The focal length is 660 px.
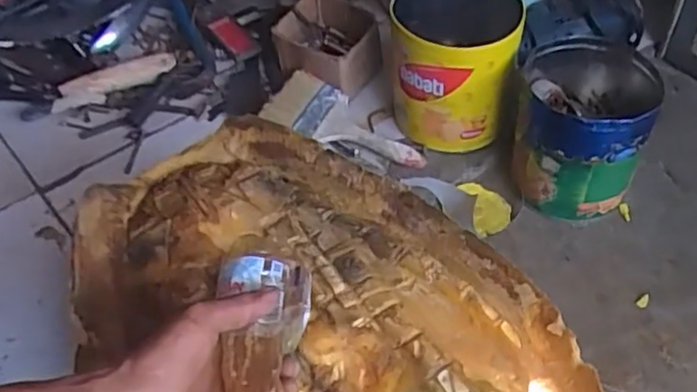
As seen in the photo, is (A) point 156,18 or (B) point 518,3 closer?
(B) point 518,3

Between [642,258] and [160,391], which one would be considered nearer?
[160,391]

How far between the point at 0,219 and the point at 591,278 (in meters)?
0.65

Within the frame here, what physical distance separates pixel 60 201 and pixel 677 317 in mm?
693

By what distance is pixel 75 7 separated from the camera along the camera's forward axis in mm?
960

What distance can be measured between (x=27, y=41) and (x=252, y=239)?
54.5cm

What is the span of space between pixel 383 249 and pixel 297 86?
12.67 inches

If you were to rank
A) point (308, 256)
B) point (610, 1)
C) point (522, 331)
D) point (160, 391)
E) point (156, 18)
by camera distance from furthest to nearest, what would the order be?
point (156, 18) → point (610, 1) → point (308, 256) → point (522, 331) → point (160, 391)

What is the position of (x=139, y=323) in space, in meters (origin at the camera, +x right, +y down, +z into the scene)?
(-0.157, 0.100, 0.534)

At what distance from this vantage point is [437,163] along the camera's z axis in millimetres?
798

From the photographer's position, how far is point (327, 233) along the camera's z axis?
58.8cm

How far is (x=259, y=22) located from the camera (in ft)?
3.10

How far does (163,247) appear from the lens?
583mm

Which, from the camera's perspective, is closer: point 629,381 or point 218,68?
point 629,381

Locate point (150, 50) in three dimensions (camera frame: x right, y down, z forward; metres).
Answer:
(-0.246, -0.184, 0.914)

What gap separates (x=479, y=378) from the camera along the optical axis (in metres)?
0.49

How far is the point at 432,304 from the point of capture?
53.9 centimetres

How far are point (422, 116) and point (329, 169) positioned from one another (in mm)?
217

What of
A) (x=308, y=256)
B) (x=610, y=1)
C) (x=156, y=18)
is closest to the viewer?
(x=308, y=256)

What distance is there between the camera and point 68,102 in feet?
2.83

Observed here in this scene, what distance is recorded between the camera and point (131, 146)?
0.84 m

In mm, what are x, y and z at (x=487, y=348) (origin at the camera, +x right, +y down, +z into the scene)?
(111, 120, 501)

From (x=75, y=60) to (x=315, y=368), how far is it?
1.937ft
